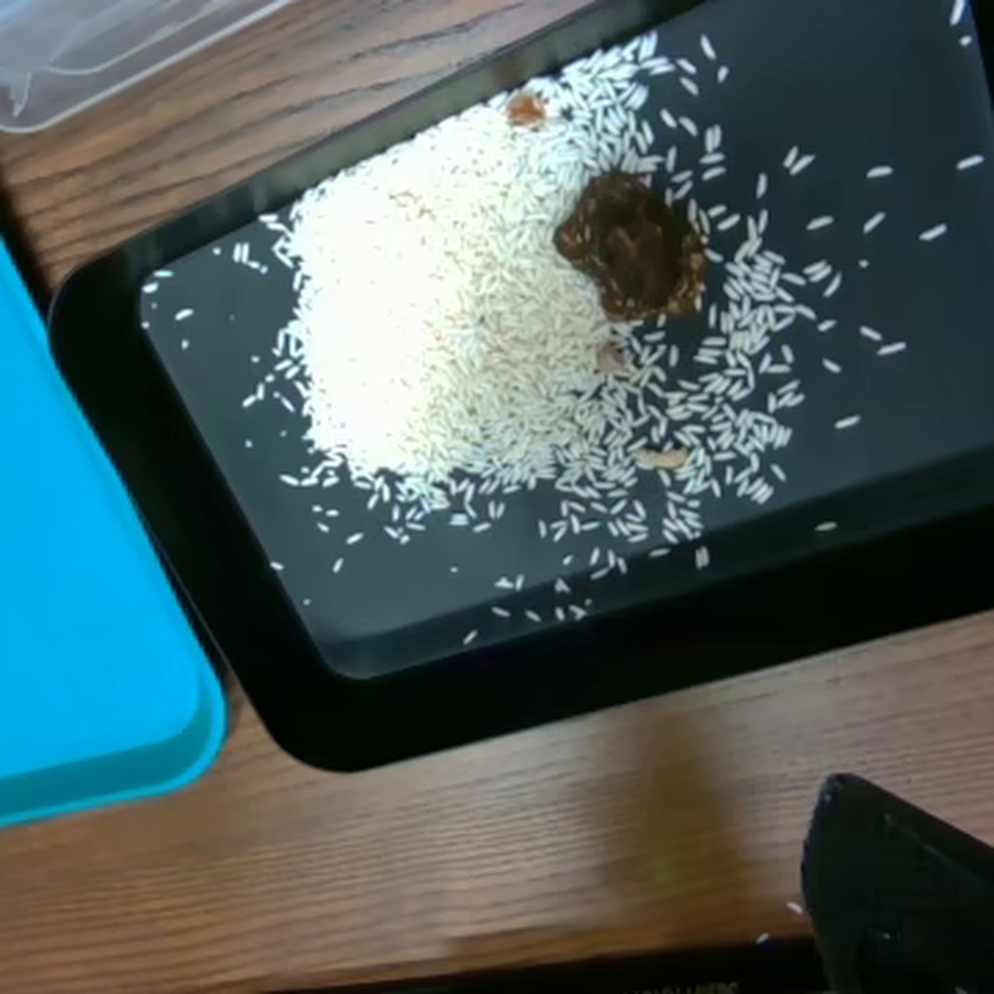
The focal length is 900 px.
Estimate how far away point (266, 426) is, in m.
0.30
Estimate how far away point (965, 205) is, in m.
0.24
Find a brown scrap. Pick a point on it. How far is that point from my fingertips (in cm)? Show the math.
Where the fingertips would meet: pixel (371, 822), depth ≈ 9.5 cm
Brown scrap: pixel (630, 244), depth ≈ 23.9 cm
Ahead = object depth − fingertip depth = 23.9 − 9.5 = 14.4 cm
Right of the fingertips ≈ 6.9 cm
Down from the fingertips ≈ -10.1 cm
Distance = √(ahead² + right² + down²) = √(14.4² + 6.9² + (-10.1)²) = 18.9 cm
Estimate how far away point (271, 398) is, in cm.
29.7
